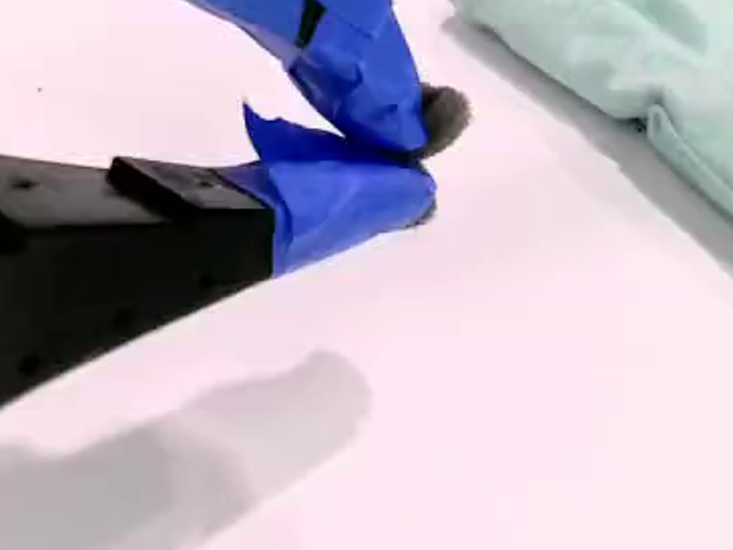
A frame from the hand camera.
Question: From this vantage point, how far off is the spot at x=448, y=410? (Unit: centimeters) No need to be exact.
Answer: Close to 17 cm.

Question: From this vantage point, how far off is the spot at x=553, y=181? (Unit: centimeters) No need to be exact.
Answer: Close to 21 cm.

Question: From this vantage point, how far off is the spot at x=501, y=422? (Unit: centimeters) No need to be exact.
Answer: Close to 17 cm.

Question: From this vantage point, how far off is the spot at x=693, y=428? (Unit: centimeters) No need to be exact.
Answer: Close to 16 cm.

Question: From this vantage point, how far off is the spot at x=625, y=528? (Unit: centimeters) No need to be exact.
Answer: Close to 15 cm.

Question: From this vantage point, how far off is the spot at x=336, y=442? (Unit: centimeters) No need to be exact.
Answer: Close to 17 cm.

